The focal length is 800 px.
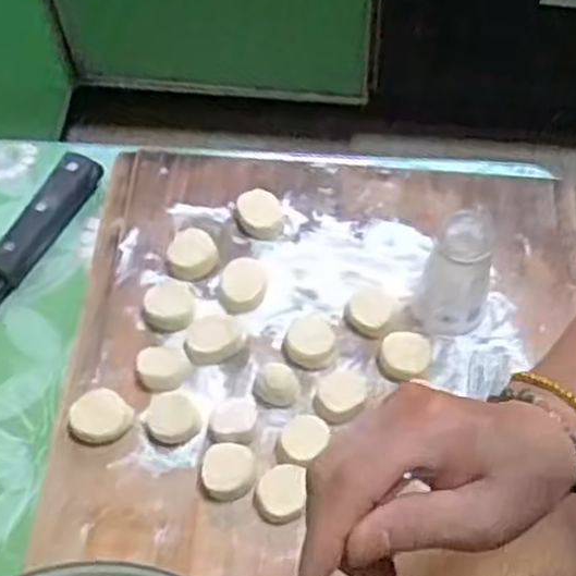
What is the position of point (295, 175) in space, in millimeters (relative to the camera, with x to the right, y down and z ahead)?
(8, -86, 649)

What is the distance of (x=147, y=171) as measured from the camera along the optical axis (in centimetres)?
65.8

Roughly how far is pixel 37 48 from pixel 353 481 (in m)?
1.153

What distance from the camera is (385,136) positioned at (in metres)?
1.440

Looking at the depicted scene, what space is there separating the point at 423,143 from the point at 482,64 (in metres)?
0.203

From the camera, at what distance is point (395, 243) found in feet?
1.989

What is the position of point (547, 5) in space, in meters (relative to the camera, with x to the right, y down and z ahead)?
(0.366, -0.396, 1.149)

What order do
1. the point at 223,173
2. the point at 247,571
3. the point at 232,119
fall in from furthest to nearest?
the point at 232,119
the point at 223,173
the point at 247,571

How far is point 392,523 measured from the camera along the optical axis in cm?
27.5

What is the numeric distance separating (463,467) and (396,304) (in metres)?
0.289

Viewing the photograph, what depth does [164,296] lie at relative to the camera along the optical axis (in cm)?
57.5

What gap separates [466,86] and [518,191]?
736 millimetres

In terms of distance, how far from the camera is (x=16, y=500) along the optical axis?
52.6 cm

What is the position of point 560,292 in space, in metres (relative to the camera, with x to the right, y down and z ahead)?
(0.201, 0.002, 0.578)

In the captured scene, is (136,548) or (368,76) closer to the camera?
(136,548)

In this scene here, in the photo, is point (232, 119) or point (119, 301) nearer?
point (119, 301)

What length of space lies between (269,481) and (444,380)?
0.139 metres

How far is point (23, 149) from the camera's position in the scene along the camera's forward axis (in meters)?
0.698

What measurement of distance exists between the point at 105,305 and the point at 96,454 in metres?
0.109

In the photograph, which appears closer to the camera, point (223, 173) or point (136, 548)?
point (136, 548)

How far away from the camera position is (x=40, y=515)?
0.496 metres

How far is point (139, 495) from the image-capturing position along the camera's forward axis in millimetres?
506

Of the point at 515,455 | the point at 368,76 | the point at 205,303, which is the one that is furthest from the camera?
the point at 368,76
